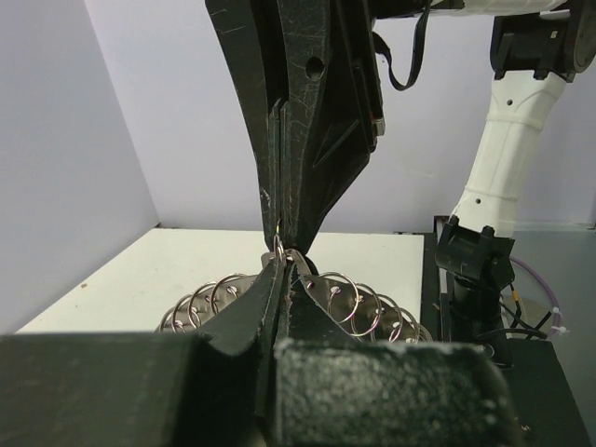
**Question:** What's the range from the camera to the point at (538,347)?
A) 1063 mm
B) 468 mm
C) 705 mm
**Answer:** B

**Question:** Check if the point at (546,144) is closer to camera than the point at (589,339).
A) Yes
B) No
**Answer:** B

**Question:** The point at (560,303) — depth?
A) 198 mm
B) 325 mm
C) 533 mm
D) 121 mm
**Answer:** C

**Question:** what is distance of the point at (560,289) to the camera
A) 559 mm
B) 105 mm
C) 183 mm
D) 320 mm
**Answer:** A

